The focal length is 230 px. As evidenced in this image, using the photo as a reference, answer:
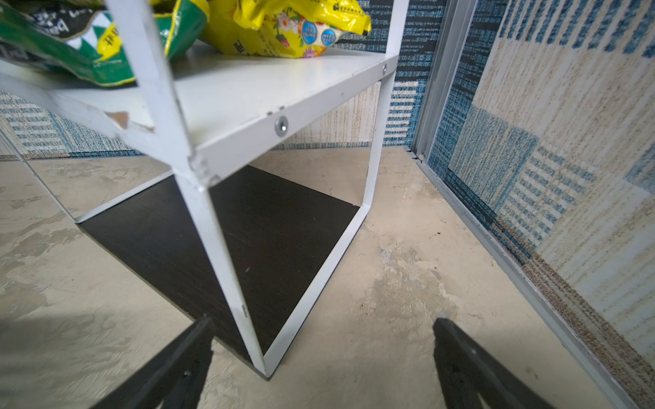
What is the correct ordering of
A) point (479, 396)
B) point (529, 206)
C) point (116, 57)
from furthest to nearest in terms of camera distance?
point (529, 206)
point (116, 57)
point (479, 396)

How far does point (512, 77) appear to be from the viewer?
30.2cm

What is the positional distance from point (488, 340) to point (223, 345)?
227 millimetres

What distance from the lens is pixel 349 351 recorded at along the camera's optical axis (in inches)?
7.48

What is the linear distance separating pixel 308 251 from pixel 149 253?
17.6cm

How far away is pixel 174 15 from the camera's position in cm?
11.8

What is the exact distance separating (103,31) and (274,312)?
20.4 cm

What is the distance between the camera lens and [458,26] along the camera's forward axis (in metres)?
0.371

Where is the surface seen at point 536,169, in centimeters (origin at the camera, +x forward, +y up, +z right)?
(28.0, 3.8, 26.0)

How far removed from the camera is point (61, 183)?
36.7 centimetres

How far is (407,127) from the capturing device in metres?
0.493

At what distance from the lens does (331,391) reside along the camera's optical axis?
16.9 centimetres

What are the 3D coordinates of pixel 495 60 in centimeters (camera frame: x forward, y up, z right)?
(32.7, 18.9, 24.4)

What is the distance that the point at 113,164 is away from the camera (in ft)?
1.375

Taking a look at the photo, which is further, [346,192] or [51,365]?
[346,192]

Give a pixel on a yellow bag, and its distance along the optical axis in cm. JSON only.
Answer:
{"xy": [284, 28], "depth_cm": 16.0}

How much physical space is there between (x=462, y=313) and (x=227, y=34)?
290 mm

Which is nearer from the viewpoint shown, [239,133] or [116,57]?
[239,133]
